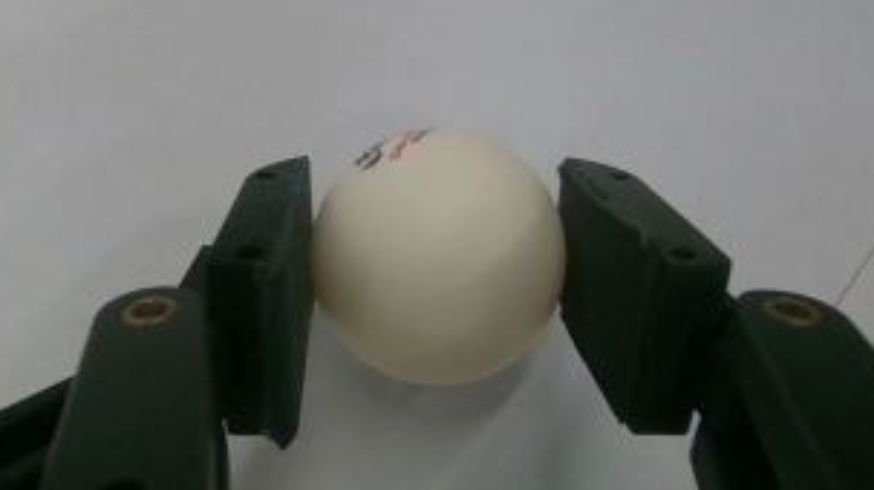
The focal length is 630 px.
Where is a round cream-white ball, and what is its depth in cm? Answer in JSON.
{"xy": [437, 255], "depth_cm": 7.9}
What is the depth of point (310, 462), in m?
0.109
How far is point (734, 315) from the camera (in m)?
0.074
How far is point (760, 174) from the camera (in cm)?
13.5
